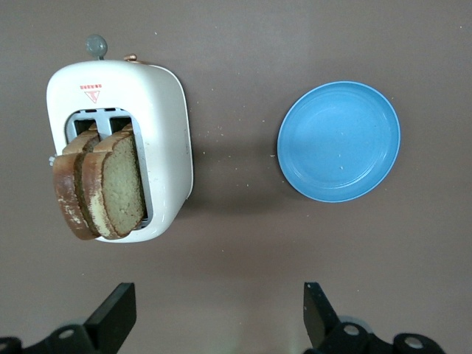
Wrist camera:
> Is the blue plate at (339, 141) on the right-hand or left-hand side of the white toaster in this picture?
right
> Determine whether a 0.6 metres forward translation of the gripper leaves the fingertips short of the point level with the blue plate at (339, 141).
no
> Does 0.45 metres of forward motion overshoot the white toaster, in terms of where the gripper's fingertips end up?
yes
